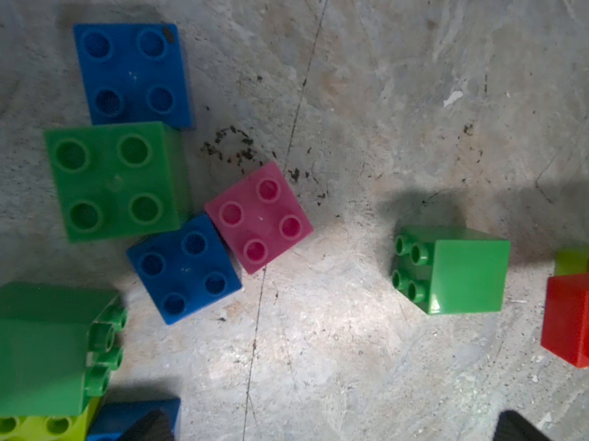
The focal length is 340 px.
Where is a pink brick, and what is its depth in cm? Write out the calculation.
Location: (259, 217)
Endpoints: (237, 183), (283, 251)
Apparent size = sqrt((283 - 237)**2 + (251 - 183)**2) = 82 px
True size ~ 3.2 cm
Depth = focal length * true size / apparent size = 340 * 3.2 / 82 = 13.3 cm
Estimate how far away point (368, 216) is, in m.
0.17
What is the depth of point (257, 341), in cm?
16.6
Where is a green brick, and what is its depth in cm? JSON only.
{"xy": [117, 165], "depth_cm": 10.2}
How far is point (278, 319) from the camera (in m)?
0.17
